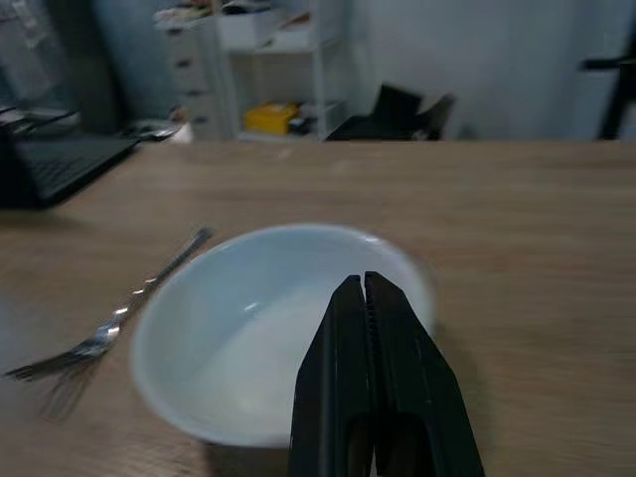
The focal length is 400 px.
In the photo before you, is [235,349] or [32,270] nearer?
[235,349]

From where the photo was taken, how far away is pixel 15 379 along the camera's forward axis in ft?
0.86

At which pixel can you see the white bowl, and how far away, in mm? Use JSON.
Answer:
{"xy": [267, 323], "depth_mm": 262}

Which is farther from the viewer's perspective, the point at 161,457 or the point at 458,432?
the point at 161,457

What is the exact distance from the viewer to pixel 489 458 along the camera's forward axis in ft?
0.63

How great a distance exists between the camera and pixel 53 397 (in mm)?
249

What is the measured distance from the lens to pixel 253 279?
26.9 centimetres

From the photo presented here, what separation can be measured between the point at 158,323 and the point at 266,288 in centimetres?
7.2

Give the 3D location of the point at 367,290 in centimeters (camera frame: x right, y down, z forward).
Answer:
(1.1, 1.3, 9.3)

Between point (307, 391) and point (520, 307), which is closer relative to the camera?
point (307, 391)

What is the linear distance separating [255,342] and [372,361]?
189 millimetres

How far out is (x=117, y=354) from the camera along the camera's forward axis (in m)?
0.27

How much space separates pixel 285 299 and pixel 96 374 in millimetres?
127

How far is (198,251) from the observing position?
0.36 m

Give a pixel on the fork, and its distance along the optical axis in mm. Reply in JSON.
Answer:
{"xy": [109, 327], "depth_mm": 288}

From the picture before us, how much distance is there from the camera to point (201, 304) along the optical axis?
0.818 ft

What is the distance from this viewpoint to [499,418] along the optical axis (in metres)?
0.21

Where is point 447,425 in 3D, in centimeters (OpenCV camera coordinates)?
(2.0, 2.9, 6.3)

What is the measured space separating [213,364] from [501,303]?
7.31 inches
